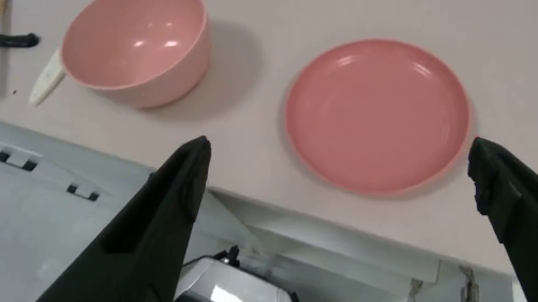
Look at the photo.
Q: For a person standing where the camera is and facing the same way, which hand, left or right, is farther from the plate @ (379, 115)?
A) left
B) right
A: A
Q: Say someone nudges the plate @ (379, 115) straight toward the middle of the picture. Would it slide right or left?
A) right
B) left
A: B
